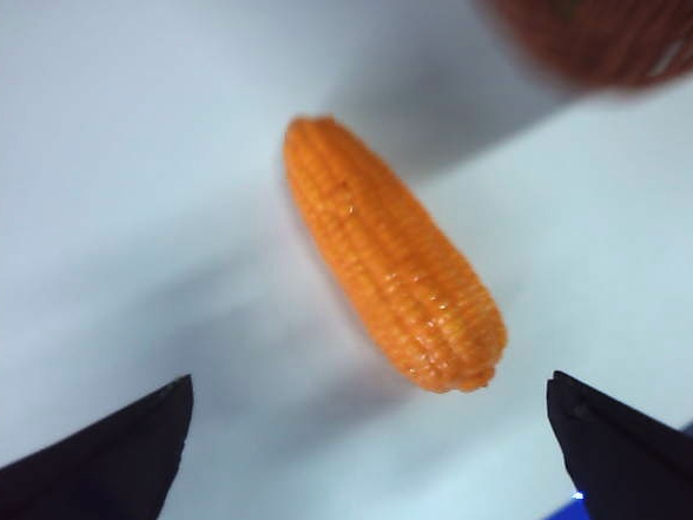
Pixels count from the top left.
how far do my fingers have to go to hit the corn, each way right by 0.3 inches, up by 0.2 inches and forward by 2.9 inches
